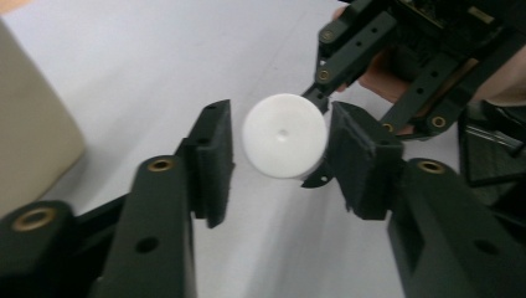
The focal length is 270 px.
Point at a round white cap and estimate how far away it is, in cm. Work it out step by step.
Position in the image: (285, 133)
Opposite edges: (242, 136), (326, 136)
Size in the image = 326 - 242 = 84 px
Physical size ~ 3.0 cm
Distance = focal length * physical size / size in the image = 270 * 3.0 / 84 = 9.6 cm
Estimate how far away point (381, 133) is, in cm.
8.7
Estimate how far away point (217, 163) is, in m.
0.084
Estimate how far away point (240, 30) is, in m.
0.328
